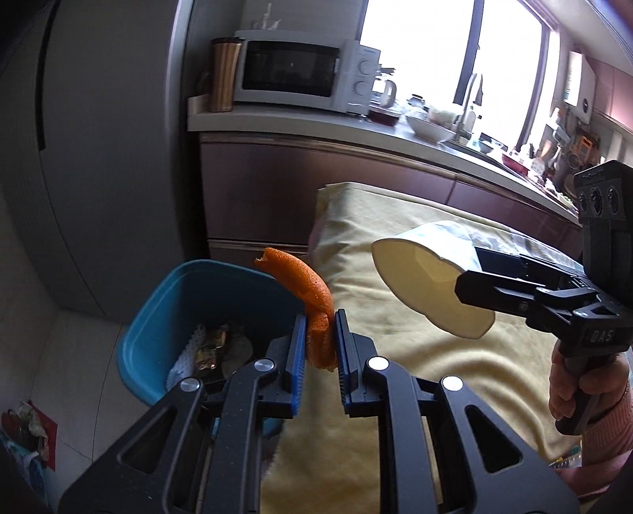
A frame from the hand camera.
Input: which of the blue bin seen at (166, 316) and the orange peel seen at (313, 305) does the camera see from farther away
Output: The blue bin
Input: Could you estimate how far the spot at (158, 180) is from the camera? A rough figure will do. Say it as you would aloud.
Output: Forty-five centimetres
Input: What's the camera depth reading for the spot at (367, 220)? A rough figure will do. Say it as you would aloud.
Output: Thirty-four centimetres
